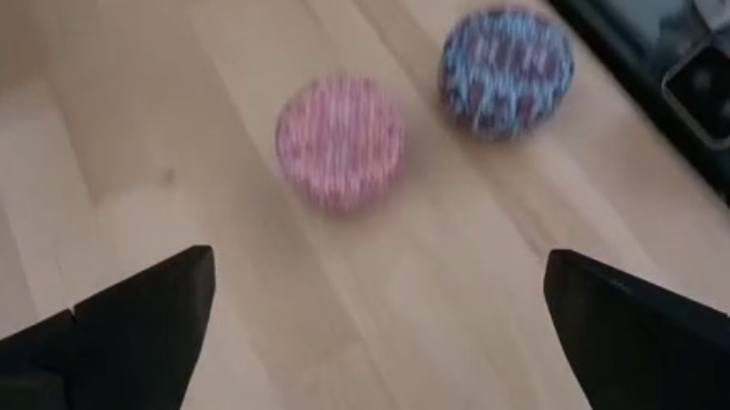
What move do the gripper fingers need, in their own frame, to reach the purple holder at (505, 70)?
a) left by 72 millimetres, then up by 19 millimetres, then forward by 154 millimetres
b) right by 72 millimetres, then up by 19 millimetres, then forward by 154 millimetres
-> b)
How far does the hand need to go straight ahead to be even with the pink holder at (341, 145)?
a) 141 millimetres
b) 235 millimetres
-> a)
Which way, and how far, should the hand shift sideways to be centered on the pink holder at (341, 145)?
-> Left by 5 millimetres.
